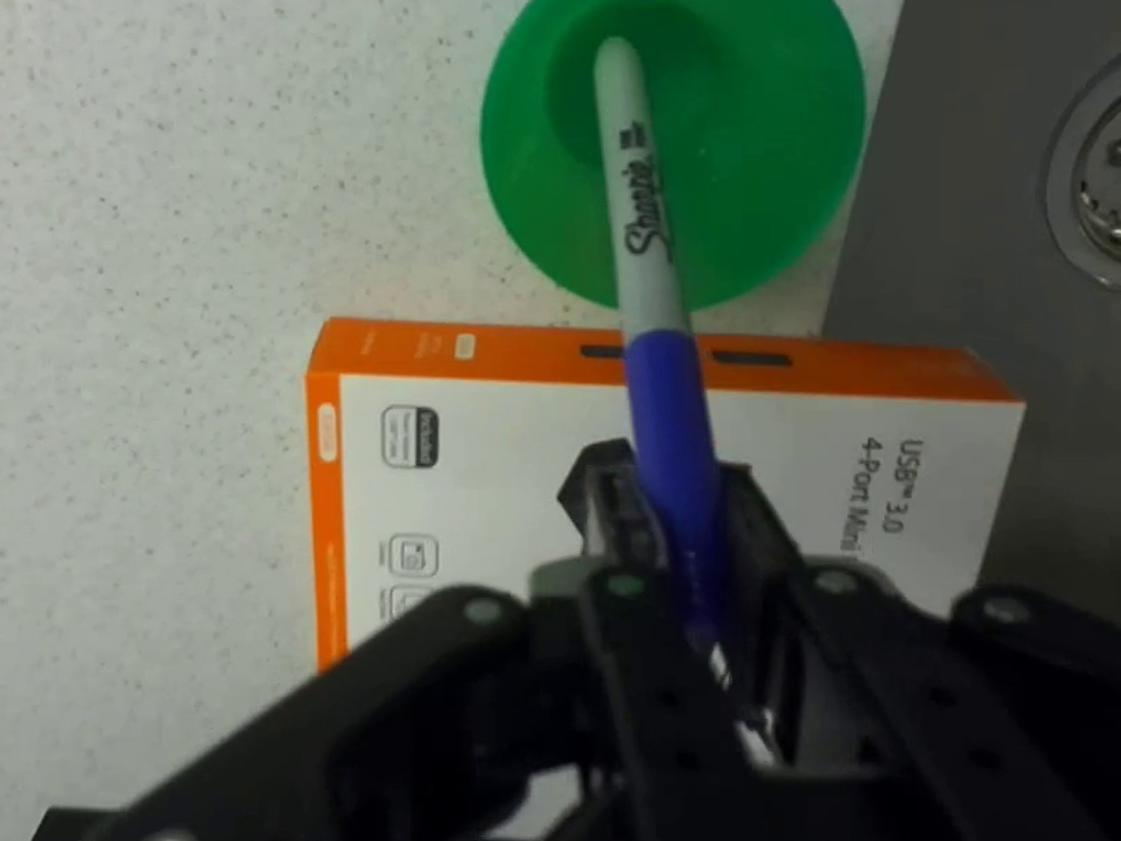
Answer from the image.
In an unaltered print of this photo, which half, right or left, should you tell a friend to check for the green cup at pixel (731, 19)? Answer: right
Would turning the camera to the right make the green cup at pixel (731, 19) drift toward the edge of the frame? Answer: no
